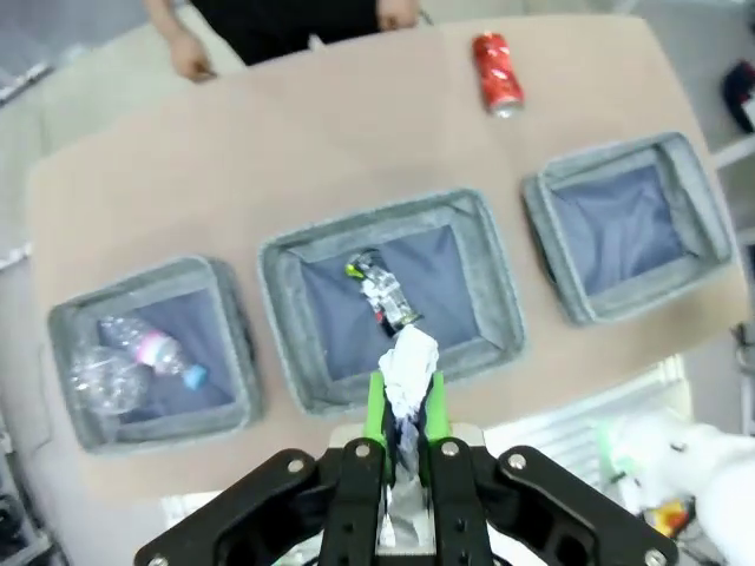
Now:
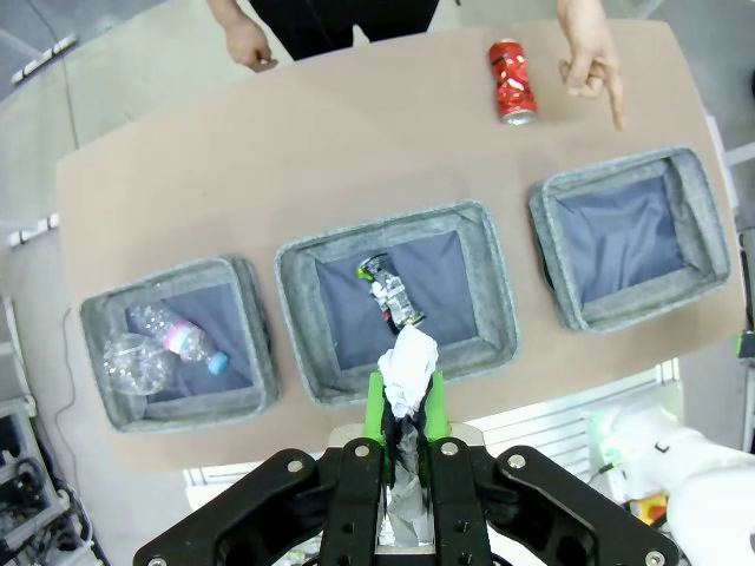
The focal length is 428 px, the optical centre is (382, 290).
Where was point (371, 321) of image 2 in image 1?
[362, 326]
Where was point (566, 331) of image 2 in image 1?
[572, 327]
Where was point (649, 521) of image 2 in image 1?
[666, 529]
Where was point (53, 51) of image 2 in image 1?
[28, 77]
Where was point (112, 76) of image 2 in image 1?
[89, 102]
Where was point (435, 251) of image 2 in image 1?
[429, 247]
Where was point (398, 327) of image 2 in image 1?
[394, 327]
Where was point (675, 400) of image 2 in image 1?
[682, 400]
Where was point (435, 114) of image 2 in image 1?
[422, 108]
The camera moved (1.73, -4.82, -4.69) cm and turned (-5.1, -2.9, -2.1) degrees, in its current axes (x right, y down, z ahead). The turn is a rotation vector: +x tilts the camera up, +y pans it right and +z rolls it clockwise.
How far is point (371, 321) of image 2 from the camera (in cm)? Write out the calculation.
In image 1: (362, 326)
Lens distortion: small
Corrected for the turn = (362, 326) rotated by (5.1, 2.9, 2.1) degrees = (383, 287)
Shift in y = 287 - 321 = -34 px
Pixels from centre = 287 - 290 = -3 px
Depth = (focal length * move down - pixels from centre * move ahead) / shift = (428 * (-4.82) - (-3) * (-4.69)) / (-34) = (-2062.96 - 14.07) / (-34) = -2077.03 / (-34) = 61.1 cm
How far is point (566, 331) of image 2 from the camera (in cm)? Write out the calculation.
In image 1: (572, 327)
Lens distortion: too large to triangulate
Estimated depth: about 59.8 cm
